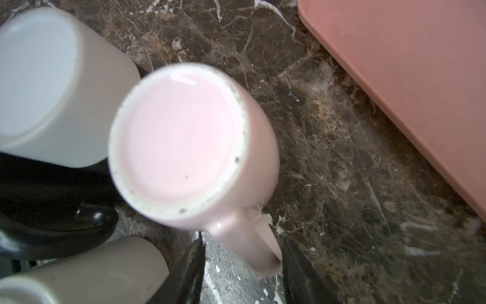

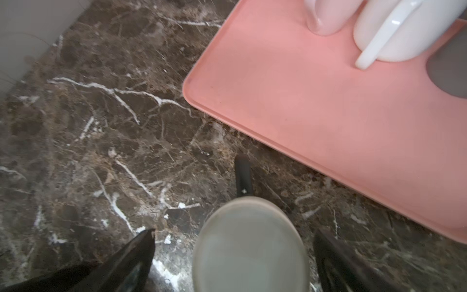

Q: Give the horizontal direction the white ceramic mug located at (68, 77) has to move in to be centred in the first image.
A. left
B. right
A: B
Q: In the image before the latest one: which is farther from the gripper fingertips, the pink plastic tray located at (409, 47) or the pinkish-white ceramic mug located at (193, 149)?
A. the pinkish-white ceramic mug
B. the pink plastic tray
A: B
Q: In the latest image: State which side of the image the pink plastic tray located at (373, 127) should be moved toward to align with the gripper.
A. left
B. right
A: A
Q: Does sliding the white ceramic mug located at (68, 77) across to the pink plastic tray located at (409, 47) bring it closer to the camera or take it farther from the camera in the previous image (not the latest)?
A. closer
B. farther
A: B
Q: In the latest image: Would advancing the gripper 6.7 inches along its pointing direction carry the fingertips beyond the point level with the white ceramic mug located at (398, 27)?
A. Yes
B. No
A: A
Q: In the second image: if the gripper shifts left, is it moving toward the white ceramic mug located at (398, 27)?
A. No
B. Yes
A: A
